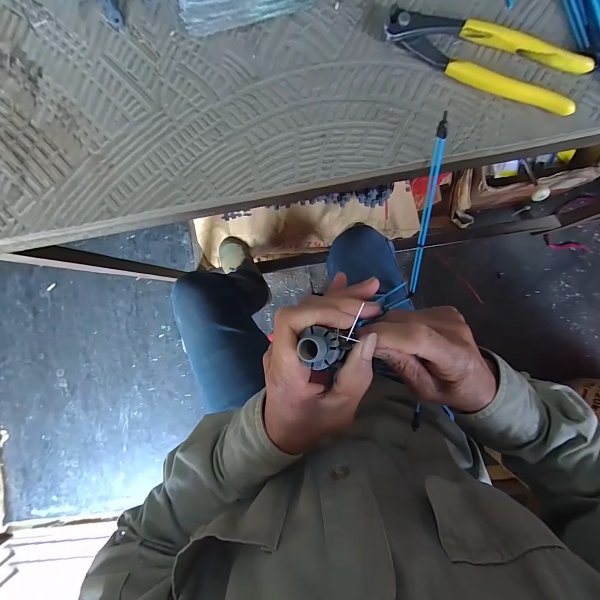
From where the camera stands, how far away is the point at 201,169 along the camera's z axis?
281 millimetres

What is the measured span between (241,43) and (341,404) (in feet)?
1.052

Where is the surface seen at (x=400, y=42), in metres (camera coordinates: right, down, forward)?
(0.086, -0.217, 0.257)

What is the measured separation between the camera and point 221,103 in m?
0.280

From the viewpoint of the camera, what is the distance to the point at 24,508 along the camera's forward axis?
3.601ft

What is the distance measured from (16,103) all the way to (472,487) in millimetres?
510

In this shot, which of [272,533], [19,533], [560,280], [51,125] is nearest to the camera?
[272,533]

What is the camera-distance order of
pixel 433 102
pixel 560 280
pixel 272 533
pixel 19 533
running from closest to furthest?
pixel 272 533 < pixel 433 102 < pixel 560 280 < pixel 19 533

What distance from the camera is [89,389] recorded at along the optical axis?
3.599ft

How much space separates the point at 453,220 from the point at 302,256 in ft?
1.534

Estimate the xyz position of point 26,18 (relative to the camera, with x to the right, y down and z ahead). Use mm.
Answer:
(-258, -265, 303)

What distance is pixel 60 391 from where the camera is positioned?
3.608ft

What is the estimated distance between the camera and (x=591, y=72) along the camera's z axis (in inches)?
9.68

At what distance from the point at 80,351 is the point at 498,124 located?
133.2 cm

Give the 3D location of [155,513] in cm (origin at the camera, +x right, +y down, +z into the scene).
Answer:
(-12.3, 18.3, 25.4)

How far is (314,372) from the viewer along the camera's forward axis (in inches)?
7.59

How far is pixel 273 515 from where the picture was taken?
19.0 centimetres

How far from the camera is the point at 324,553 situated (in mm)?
159

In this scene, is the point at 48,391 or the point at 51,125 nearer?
the point at 51,125

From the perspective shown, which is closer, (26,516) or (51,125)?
(51,125)

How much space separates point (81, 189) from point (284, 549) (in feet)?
1.110

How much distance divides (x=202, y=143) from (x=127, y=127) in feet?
0.240

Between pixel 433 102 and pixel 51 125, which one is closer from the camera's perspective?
pixel 433 102
